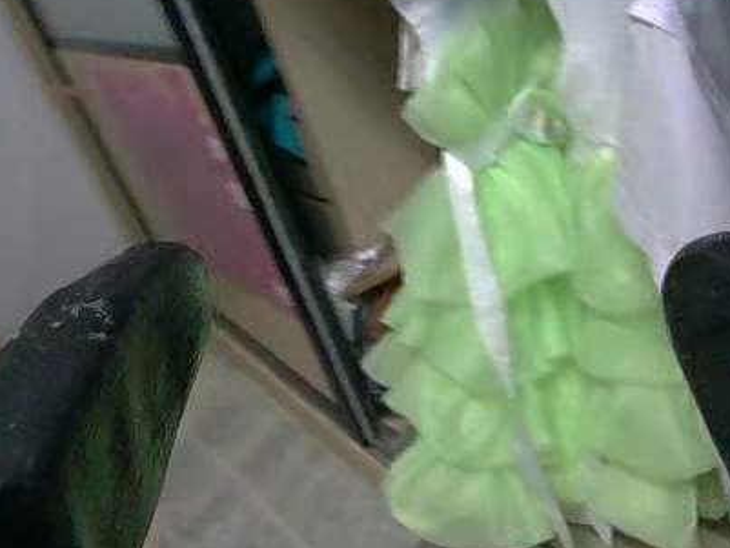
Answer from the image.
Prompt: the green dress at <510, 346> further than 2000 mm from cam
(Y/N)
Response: N.

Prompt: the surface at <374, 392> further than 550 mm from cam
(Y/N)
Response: Y.

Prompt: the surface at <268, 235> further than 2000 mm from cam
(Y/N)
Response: N.

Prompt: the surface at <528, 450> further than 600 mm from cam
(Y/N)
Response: Y.

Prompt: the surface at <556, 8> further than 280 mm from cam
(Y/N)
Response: Y.

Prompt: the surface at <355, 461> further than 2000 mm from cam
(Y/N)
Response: N.

